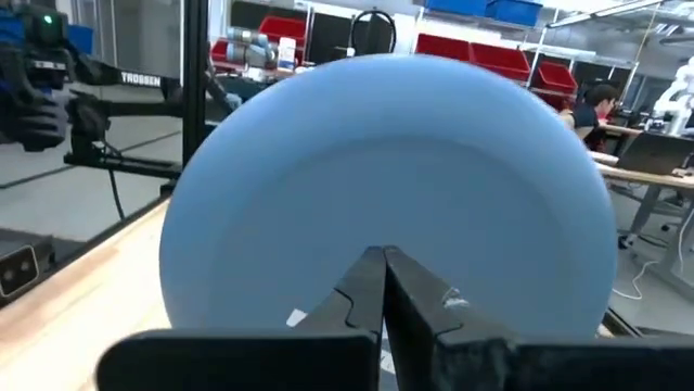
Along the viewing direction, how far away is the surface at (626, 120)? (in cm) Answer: Around 346.8 centimetres.
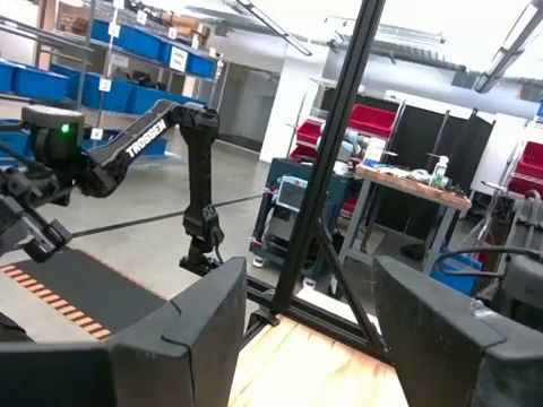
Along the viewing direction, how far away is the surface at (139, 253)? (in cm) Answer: Around 261.6 centimetres.
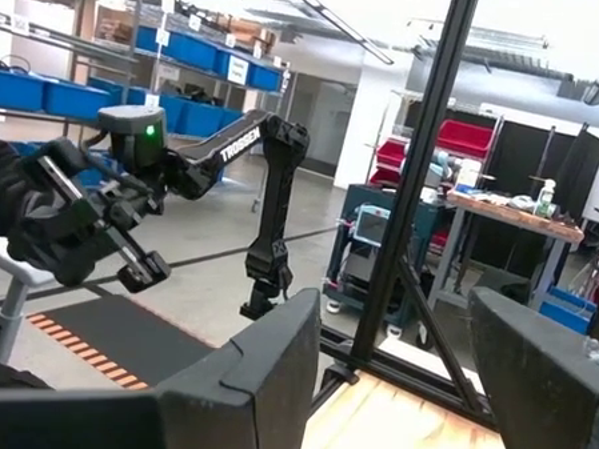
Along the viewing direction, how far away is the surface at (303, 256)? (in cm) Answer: Around 389.5 centimetres.
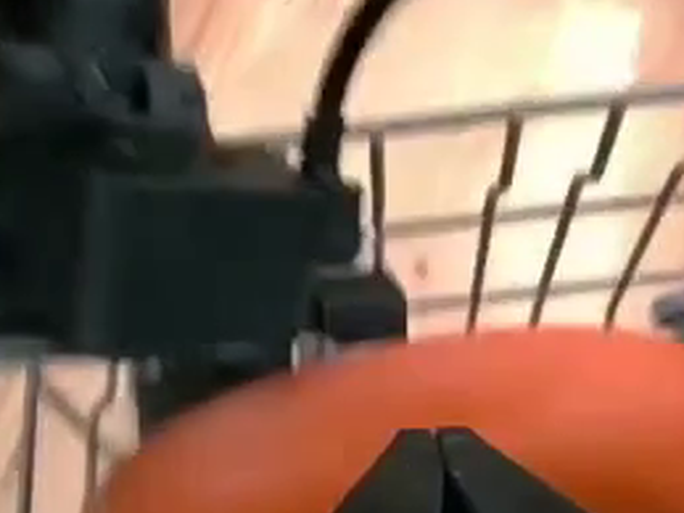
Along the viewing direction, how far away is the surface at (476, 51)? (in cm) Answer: Around 52.7 centimetres.
